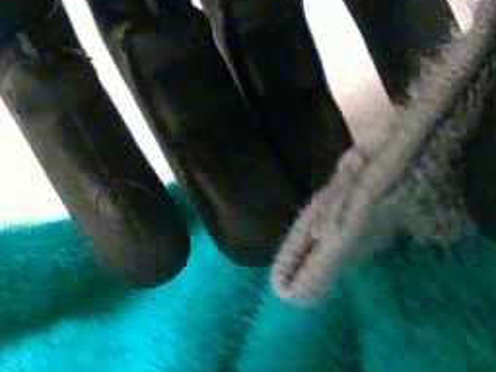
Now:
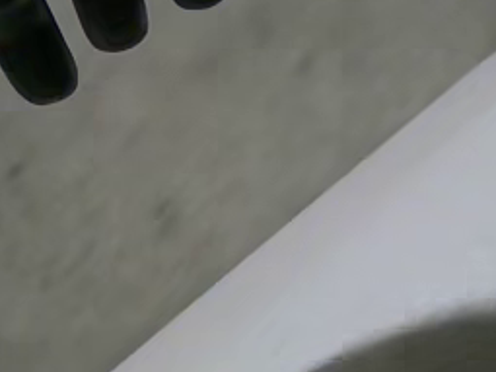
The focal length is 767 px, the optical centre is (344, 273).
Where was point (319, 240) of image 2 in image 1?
out of view
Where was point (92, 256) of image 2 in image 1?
out of view
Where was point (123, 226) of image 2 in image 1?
out of view
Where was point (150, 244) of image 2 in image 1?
out of view
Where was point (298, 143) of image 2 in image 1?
out of view
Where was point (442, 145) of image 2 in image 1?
out of view
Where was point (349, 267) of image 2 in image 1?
out of view
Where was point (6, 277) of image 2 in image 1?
out of view
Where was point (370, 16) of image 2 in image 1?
out of view
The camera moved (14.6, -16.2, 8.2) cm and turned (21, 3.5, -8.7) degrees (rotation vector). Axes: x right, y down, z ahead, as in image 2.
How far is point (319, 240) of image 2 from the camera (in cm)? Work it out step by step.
Match in image 1: out of view, so can't triangulate
Estimated depth: about 55.5 cm
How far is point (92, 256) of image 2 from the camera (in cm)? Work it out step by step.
Match in image 1: out of view, so can't triangulate
Estimated depth: about 60.5 cm
